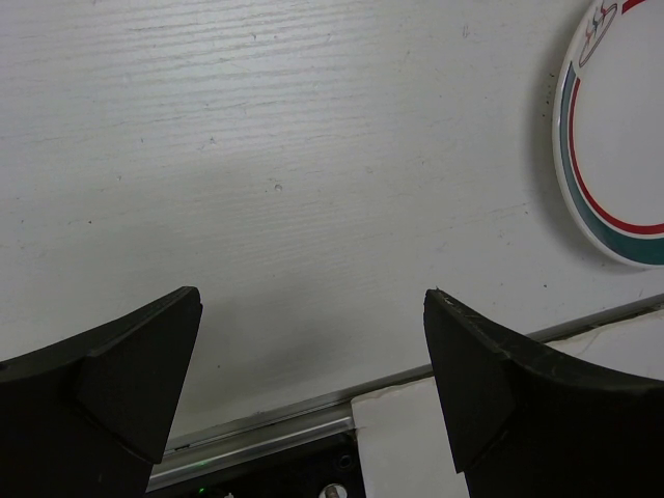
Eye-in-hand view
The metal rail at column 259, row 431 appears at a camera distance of 9.8 inches.
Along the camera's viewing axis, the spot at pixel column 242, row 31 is 8.1 inches out.
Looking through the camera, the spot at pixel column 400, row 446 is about 10.5 inches away.
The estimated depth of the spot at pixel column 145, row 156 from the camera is 8.1 inches.
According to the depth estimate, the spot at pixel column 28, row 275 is 8.0 inches from the camera.
